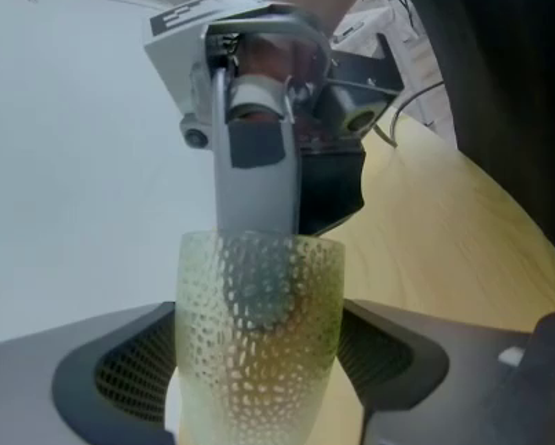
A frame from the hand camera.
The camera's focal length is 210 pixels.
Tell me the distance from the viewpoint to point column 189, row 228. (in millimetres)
approximately 596 millimetres
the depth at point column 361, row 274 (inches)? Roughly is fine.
approximately 11 inches
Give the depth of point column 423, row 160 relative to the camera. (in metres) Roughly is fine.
approximately 0.29 metres
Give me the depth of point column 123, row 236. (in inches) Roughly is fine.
approximately 16 inches
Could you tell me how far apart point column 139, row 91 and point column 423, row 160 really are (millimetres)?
approximately 990 millimetres
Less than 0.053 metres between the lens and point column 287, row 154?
no
